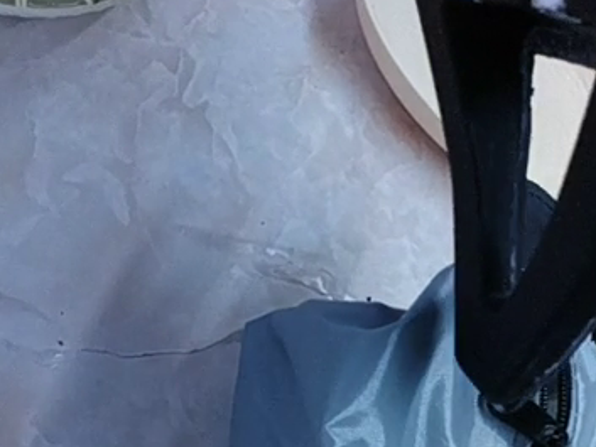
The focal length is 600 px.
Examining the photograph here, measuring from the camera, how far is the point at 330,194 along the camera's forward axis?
0.749 feet

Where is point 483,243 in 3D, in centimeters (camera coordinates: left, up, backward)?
(-3.1, -0.3, -9.8)

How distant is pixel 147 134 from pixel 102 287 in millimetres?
60

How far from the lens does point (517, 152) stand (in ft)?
0.31

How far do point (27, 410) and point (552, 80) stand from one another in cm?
32.7

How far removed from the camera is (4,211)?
17.2 centimetres

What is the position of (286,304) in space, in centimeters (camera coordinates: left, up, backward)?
(0.4, -2.7, -19.9)

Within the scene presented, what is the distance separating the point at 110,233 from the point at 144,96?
0.187 feet

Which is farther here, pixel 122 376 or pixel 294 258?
pixel 294 258

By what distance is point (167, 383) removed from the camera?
171mm

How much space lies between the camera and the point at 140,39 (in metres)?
0.22

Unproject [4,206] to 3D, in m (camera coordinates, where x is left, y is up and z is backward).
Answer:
(0.092, 0.006, -0.172)

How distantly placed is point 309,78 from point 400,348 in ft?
0.50

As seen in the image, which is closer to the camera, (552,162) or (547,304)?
(547,304)

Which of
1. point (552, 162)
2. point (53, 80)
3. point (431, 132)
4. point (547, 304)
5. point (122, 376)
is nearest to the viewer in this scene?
point (547, 304)

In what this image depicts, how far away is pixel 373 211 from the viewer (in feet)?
0.77

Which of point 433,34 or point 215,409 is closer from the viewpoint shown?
point 433,34

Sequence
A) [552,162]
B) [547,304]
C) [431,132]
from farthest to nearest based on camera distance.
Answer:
[552,162]
[431,132]
[547,304]

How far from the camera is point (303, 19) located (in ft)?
0.88

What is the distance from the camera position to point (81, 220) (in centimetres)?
18.2

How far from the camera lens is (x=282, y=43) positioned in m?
0.26

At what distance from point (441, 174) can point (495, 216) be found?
0.551ft

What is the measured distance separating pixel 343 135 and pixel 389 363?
0.13m
